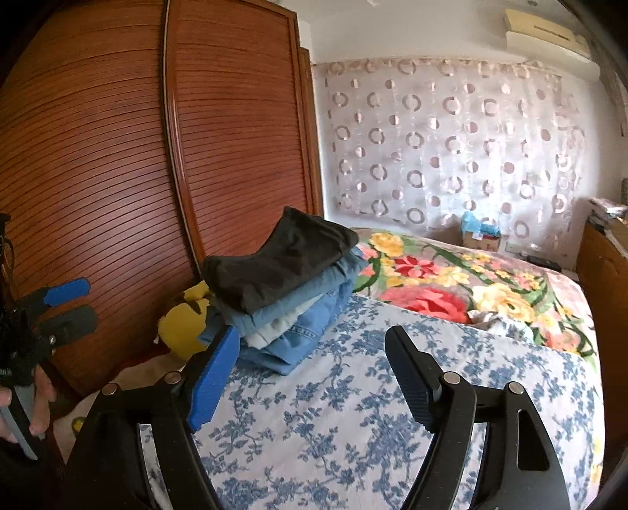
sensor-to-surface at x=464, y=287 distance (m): 0.93
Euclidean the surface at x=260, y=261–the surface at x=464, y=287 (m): 0.93
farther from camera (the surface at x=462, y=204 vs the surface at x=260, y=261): surface at x=462, y=204
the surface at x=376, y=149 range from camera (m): 1.87
